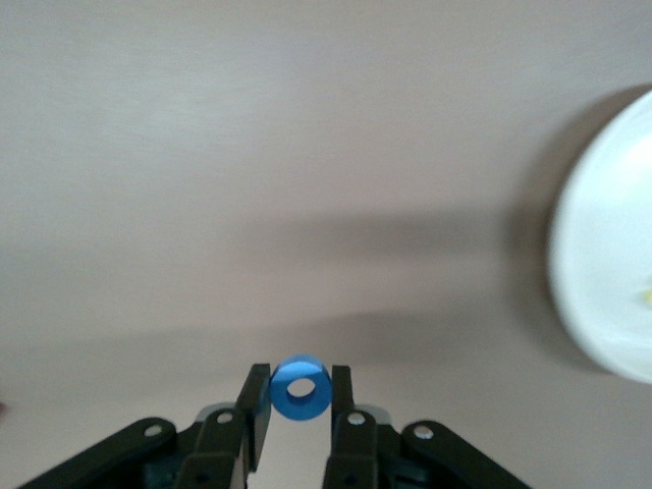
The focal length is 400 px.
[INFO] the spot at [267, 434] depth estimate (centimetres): 27.5
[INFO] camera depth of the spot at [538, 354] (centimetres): 27.3
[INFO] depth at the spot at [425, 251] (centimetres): 25.4
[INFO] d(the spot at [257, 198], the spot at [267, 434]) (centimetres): 16.5
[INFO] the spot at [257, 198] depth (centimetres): 24.2
